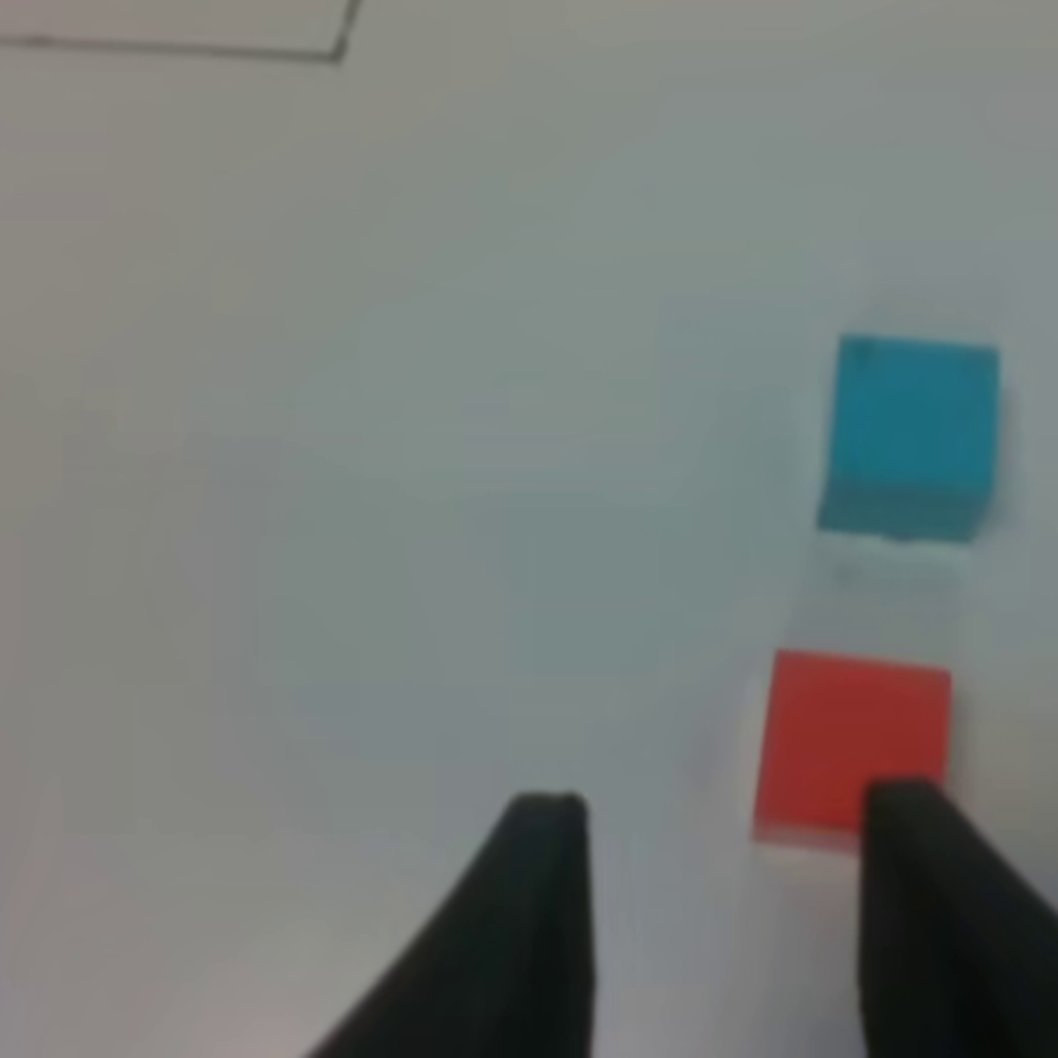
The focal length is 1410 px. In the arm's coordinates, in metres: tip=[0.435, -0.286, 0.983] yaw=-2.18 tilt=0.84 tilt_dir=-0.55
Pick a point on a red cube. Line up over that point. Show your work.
Red cube: pixel (849, 740)
Going straight down, the gripper lands at: (707, 1056)
Gap right in the image ≈ 0.033 m
Gap up in the image ≈ 0.060 m
Image right, in the arm's axes = (cos(yaw), sin(yaw)) = (cos(-2.18), sin(-2.18)) = (-0.572, -0.820)
Image up, in the arm's axes = (-sin(yaw), cos(yaw)) = (0.820, -0.572)
Move = gap right × image right + gap up × image up = 0.033 × (-0.572, -0.820) + 0.060 × (0.820, -0.572) = (0.030, -0.061) m
Goal = tip + move = (0.435, -0.286) + (0.030, -0.061) = (0.465, -0.347) m
Length of the move = √(0.030² + (-0.061)²) = 0.068 m
Already lined up (within 0.02 m)? 0.068 ≥ 0.02, so no
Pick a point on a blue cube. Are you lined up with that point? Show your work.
Blue cube: pixel (914, 431)
Going straight down, the gripper lands at: (707, 1056)
Gap right in the image ≈ 0.053 m
Gap up in the image ≈ 0.133 m
Image right, in the arm's axes = (cos(yaw), sin(yaw)) = (cos(-2.18), sin(-2.18)) = (-0.572, -0.820)
Image up, in the arm's axes = (-sin(yaw), cos(yaw)) = (0.820, -0.572)
Move = gap right × image right + gap up × image up = 0.053 × (-0.572, -0.820) + 0.133 × (0.820, -0.572) = (0.079, -0.120) m
Goal = tip + move = (0.435, -0.286) + (0.079, -0.120) = (0.514, -0.406) m
Length of the move = √(0.079² + (-0.120)²) = 0.144 m
Lined up (within 0.02 m)? 0.144 ≥ 0.02, so no
